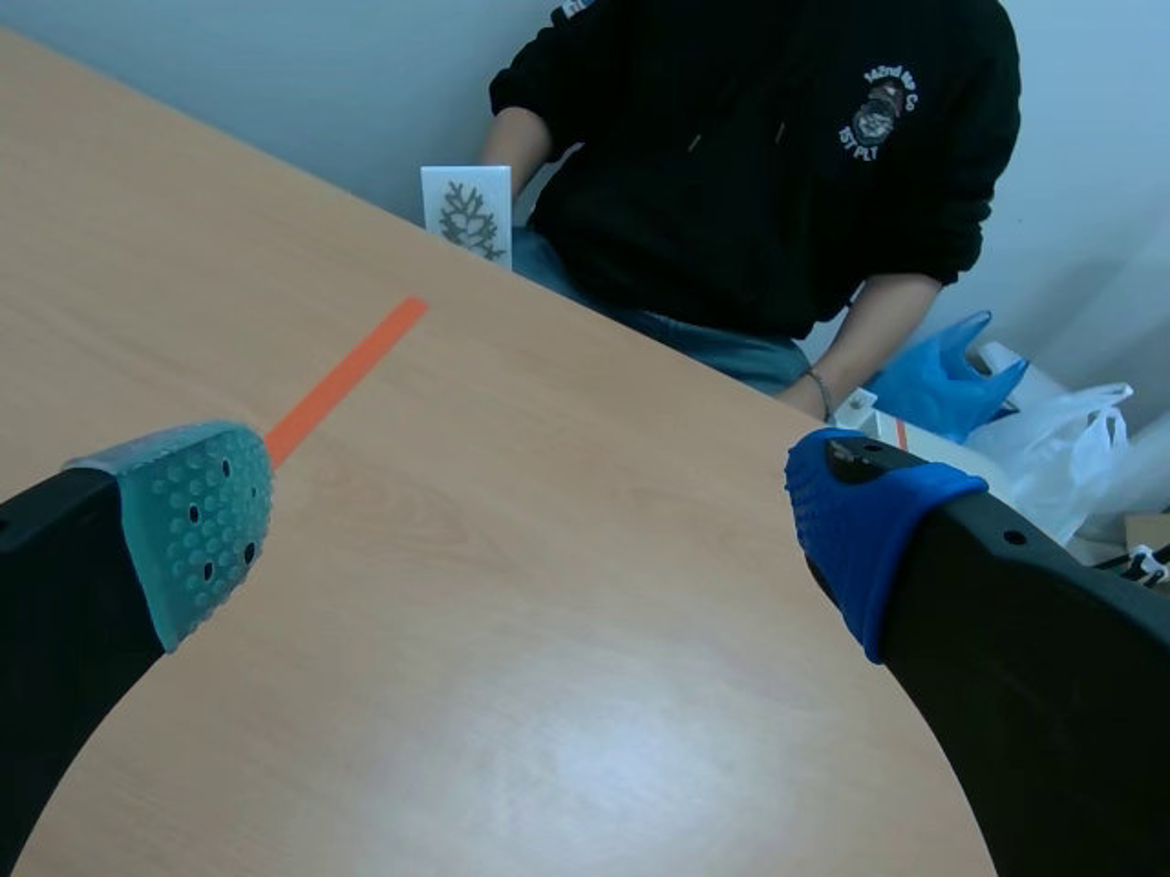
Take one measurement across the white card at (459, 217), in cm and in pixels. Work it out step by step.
Real size: about 9.7 cm
Endpoints: (425, 217), (510, 217)
Size in pixels = 510 - 425 = 85 px
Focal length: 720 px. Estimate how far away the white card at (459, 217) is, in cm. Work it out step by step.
Distance from the camera = focal length * real size / size in pixels = 720 * 9.7 / 85 = 82.2 cm
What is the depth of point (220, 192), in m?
0.61
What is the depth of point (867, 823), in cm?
42.3
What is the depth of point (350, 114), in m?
1.01
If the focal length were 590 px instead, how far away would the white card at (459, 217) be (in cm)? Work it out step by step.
Distance from the camera = focal length * real size / size in pixels = 590 * 9.7 / 85 = 67.3 cm
